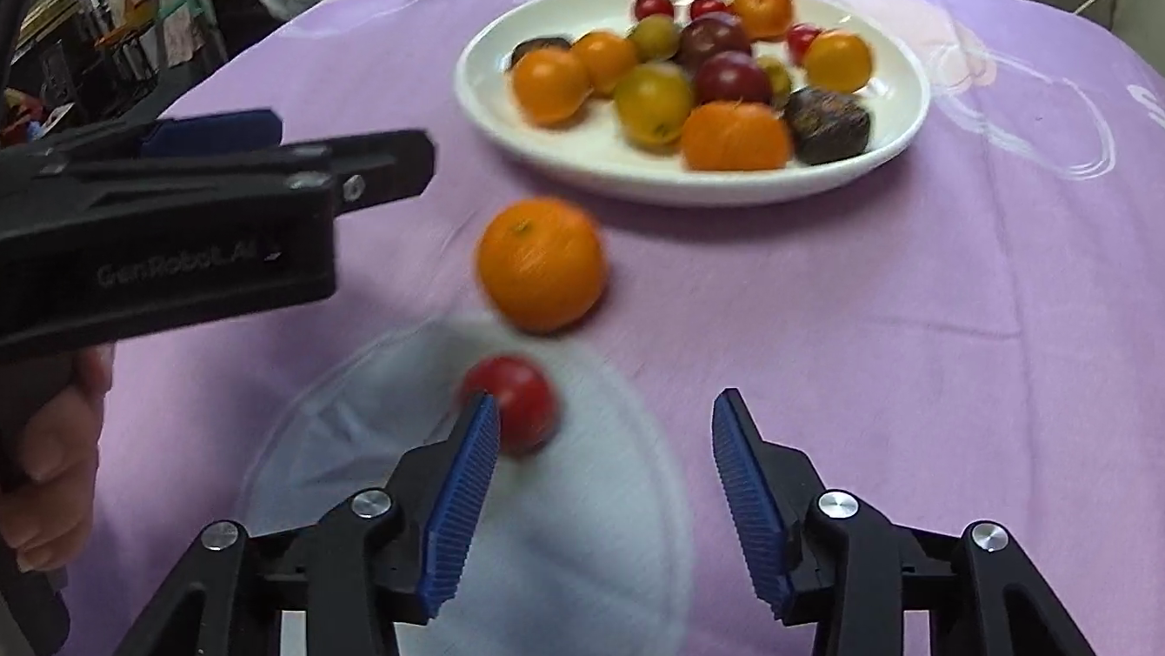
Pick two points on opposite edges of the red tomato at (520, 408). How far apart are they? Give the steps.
Real span ≈ 3.1 cm
Opposite edges: (480, 362), (547, 439)
Span in pixels = √((547 − 480)² + (439 − 362)²) = 102 px
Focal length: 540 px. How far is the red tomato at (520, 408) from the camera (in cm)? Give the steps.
Depth = focal length × real span / span in pixels = 540 × 3.1 / 102 = 16.4 cm
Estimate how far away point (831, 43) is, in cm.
25.8
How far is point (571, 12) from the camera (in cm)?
34.1
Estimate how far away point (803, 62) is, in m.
0.276
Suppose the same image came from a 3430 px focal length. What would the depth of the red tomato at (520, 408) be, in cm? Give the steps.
Depth = focal length × real span / span in pixels = 3430 × 3.1 / 102 = 104.2 cm
